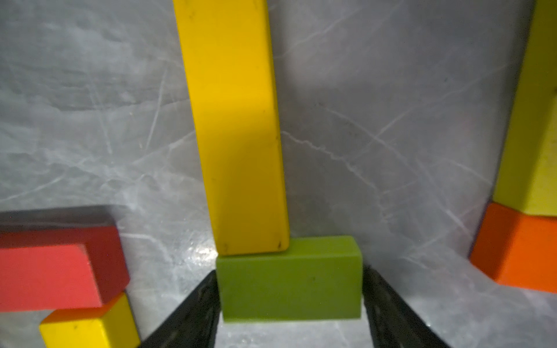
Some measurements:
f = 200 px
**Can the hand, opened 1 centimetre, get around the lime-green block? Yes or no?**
no

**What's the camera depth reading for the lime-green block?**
8.0 centimetres

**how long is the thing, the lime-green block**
5.9 centimetres

